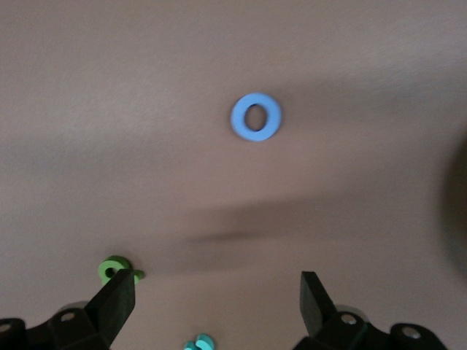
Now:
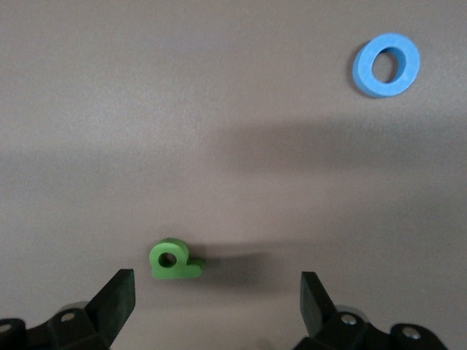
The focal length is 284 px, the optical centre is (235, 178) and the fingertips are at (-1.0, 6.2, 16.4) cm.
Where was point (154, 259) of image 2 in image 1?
[102, 272]
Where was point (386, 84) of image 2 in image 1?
[255, 132]
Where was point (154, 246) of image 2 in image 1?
[101, 263]
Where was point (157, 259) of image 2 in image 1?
[104, 271]
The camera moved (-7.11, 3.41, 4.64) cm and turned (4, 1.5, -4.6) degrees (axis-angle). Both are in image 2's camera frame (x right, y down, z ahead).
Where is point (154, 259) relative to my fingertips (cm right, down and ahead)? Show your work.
Same point in image 1: (102, 272)
Lens distortion: small
Without the rotation = (102, 272) rotated by (-4, -1.5, 4.6) degrees = (81, 284)
Parallax in x = 81 - 154 = -73 px
Pixels from centre = 81 - 235 = -154 px
Depth = (focal length * move right - pixels from centre * move ahead) / parallax = (284 * (-7.11) - (-154) * 4.64) / (-73) = (-2019.24 - (-714.56)) / (-73) = -1304.68 / (-73) = 17.9 cm
Right of the camera = (x - centre x) * depth / focal length = (154 - 235) * 17.9 / 284 = -5.1 cm
Down from the camera = (y - centre y) * depth / focal length = (259 - 178) * 17.9 / 284 = 5.1 cm
From the fingertips = (right, down, depth) - fingertips = (-5.1, 5.1, 17.9) - (-1.0, 6.2, 16.4) = (-4.1, -1.1, 1.5) cm
Between the fingers? maybe
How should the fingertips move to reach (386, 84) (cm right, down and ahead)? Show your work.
Same point in image 1: (255, 132)
Lens distortion: small
Without the rotation = (255, 132) rotated by (-4, -1.5, 4.6) degrees = (250, 154)
Parallax in x = 250 - 386 = -136 px
Pixels from centre = 250 - 235 = 15 px
Depth = (focal length * move right - pixels from centre * move ahead) / parallax = (284 * (-7.11) - 15 * 4.64) / (-136) = (-2019.24 - 69.6) / (-136) = -2088.84 / (-136) = 15.4 cm
Right of the camera: about 8.3 cm
Down from the camera: about -5.2 cm
From the fingertips = (right, down, depth) - fingertips = (8.3, -5.2, 15.4) - (-1.0, 6.2, 16.4) = (9.3, -11.4, -1.0) cm
Between the fingers? no
